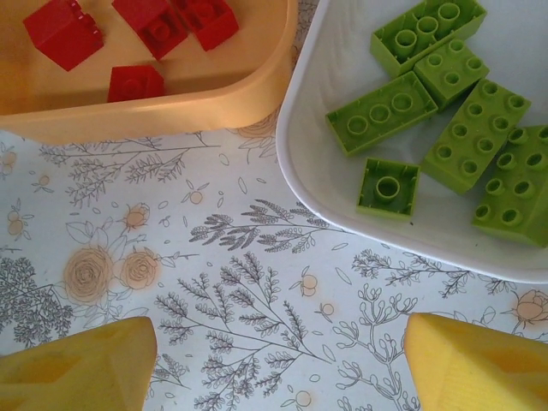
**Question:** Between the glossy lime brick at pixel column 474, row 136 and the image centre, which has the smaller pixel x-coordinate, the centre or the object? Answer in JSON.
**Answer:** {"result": "the centre"}

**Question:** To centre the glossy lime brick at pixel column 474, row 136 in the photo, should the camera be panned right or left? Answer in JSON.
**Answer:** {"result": "right"}

